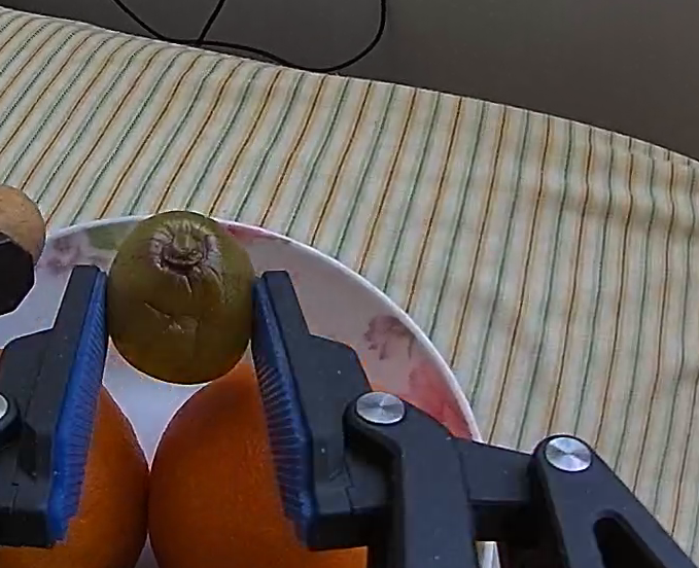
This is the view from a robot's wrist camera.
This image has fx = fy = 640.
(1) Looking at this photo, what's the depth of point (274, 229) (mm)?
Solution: About 224 millimetres
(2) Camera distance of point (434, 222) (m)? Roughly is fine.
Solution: About 0.23 metres
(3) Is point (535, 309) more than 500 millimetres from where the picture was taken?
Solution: No
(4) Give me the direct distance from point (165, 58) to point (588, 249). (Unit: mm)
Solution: About 195 millimetres
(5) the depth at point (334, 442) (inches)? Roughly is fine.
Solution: About 3 inches
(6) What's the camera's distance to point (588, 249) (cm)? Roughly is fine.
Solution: About 23 centimetres
